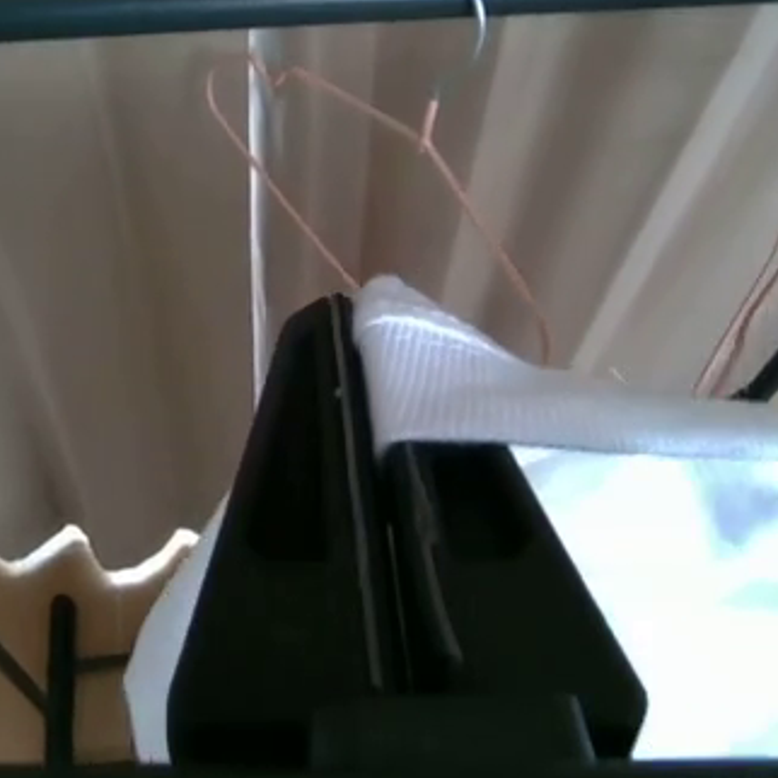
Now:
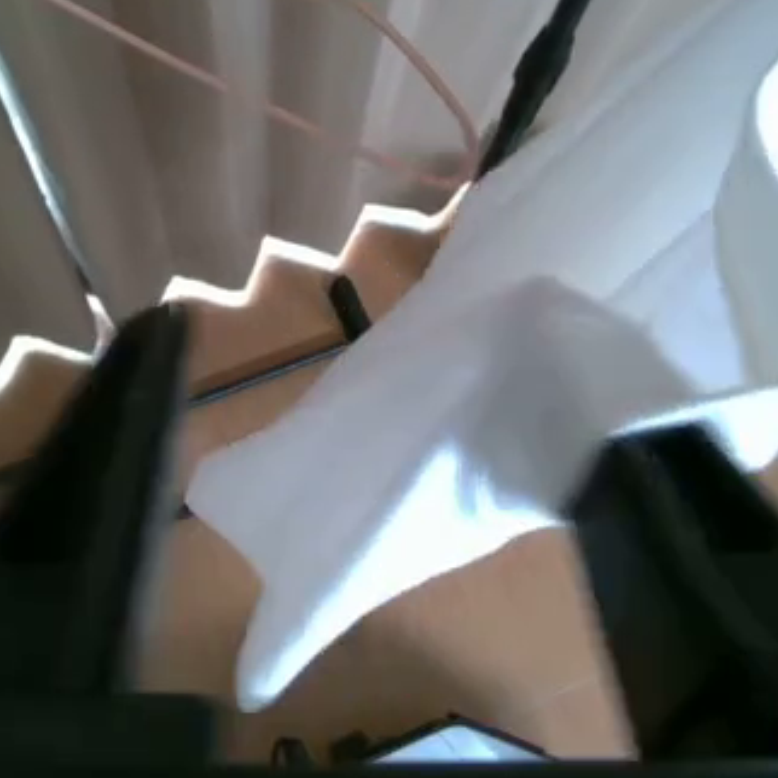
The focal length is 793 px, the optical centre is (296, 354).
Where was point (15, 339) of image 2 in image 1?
[179, 531]
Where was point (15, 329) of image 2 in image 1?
[181, 524]
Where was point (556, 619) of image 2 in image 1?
out of view
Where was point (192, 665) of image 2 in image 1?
out of view
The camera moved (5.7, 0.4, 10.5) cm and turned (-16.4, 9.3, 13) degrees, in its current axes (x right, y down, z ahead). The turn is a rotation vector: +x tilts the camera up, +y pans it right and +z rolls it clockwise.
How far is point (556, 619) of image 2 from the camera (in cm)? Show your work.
Same point in image 1: out of view, so can't triangulate
Estimated depth ≈ 122.8 cm
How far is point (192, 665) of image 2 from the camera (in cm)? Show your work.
Same point in image 1: out of view, so can't triangulate
Estimated depth ≈ 117.5 cm
